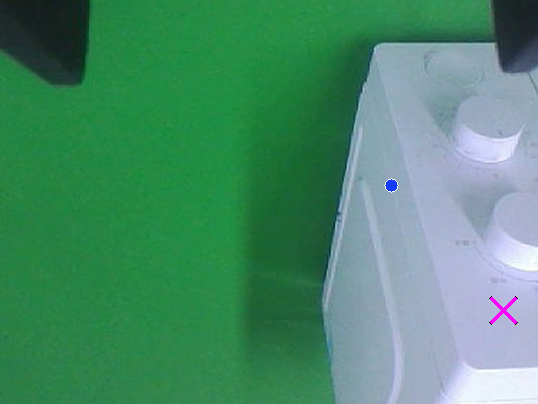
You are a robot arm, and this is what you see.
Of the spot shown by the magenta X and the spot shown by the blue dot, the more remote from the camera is the spot shown by the blue dot.
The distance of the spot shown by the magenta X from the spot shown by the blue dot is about 10.9 cm.
